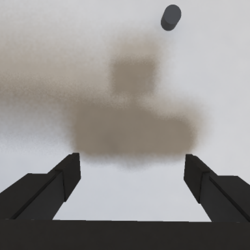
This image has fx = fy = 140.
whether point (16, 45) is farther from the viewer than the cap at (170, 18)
Yep.
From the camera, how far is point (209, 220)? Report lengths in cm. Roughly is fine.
I'd estimate 19 cm.
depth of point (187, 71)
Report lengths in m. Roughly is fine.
Close to 0.16 m.
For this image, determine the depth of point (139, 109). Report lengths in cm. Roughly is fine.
The camera is 17 cm from point (139, 109).
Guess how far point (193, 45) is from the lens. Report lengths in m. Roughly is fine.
0.15 m from the camera.
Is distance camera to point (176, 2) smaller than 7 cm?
Nope.
